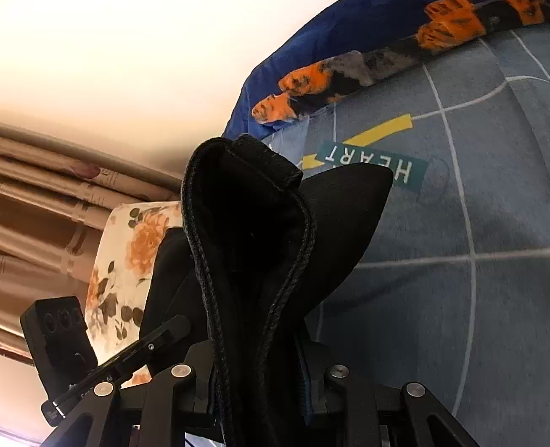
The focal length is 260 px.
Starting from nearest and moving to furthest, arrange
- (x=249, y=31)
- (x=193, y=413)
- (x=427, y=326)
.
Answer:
(x=193, y=413)
(x=427, y=326)
(x=249, y=31)

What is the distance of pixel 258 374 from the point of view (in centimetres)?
6.7

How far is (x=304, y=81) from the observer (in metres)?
0.263

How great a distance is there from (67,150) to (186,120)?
2.016 ft

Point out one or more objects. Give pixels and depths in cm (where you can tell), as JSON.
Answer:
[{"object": "pants", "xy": [252, 239]}, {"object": "floral pillow", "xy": [130, 259], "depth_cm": 65.2}]

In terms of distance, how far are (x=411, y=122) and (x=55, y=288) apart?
1.216 meters

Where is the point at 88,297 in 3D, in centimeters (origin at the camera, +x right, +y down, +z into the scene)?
(-59.7, 21.9, 64.8)

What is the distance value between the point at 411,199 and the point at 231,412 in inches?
7.02

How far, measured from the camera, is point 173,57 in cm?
44.0

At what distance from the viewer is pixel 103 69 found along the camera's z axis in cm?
45.6

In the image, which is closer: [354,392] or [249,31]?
[354,392]

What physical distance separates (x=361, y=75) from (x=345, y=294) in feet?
0.697

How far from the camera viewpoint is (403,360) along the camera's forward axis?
13.5 centimetres

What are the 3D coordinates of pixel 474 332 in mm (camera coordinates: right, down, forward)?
(116, 57, 106)

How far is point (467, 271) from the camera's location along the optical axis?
0.405 ft

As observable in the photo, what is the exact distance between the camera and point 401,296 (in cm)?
15.6

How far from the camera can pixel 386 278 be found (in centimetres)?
17.1

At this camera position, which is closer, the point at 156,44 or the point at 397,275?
the point at 397,275
